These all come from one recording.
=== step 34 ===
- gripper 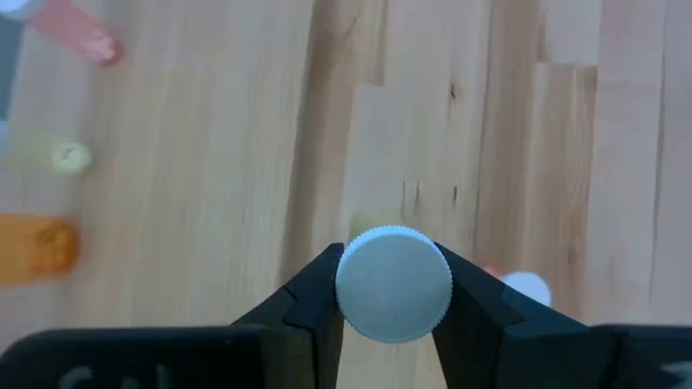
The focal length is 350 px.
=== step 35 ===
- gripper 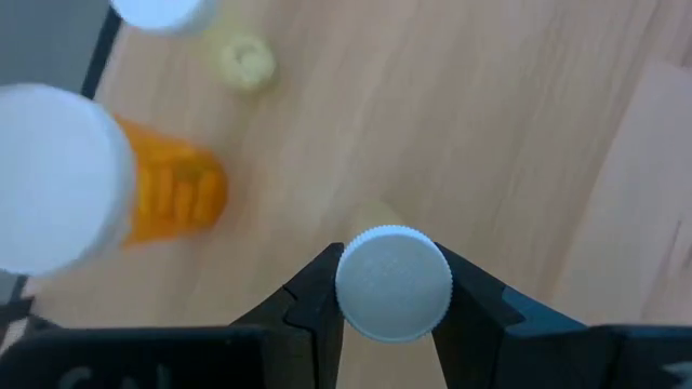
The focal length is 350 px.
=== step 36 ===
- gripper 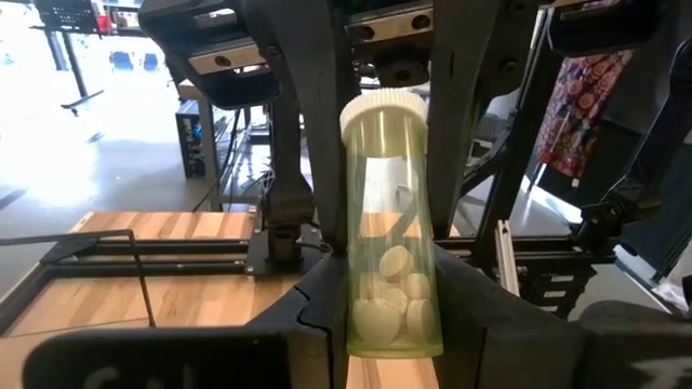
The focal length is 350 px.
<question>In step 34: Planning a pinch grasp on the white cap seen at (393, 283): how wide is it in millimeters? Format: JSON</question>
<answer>{"answer_mm": 26}</answer>
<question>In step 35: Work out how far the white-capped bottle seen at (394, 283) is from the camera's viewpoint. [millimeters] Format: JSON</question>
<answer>{"answer_mm": 78}</answer>
